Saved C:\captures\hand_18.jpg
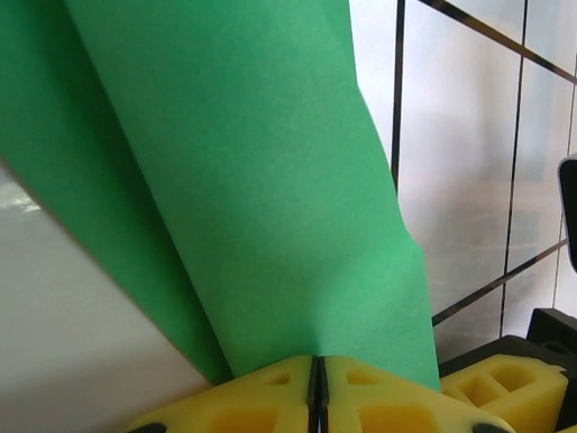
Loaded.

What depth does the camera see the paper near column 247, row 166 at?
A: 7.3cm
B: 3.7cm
A
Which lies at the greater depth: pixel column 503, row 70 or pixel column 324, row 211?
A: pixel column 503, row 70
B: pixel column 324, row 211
A
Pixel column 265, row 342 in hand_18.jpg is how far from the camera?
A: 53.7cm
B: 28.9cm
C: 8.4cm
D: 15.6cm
C
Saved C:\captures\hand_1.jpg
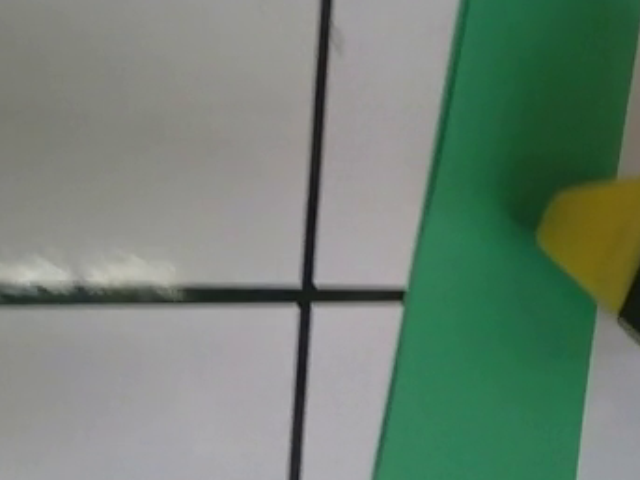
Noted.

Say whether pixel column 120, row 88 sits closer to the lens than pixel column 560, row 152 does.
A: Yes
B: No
A
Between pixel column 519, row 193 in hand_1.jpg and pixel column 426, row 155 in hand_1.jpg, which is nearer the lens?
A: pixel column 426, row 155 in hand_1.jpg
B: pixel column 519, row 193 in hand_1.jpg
A
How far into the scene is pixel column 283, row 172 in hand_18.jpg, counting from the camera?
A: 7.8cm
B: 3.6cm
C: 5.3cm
A
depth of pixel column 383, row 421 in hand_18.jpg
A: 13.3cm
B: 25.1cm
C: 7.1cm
C
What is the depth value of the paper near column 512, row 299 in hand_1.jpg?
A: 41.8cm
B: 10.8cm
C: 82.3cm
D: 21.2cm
D
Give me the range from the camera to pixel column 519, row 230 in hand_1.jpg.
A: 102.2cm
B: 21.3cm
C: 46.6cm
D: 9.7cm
B
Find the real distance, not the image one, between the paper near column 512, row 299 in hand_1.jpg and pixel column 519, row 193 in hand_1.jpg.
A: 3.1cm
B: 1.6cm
A
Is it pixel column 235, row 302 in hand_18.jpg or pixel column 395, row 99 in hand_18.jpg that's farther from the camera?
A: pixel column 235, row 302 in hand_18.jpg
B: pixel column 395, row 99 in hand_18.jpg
B
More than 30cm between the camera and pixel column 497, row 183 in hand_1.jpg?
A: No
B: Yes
A
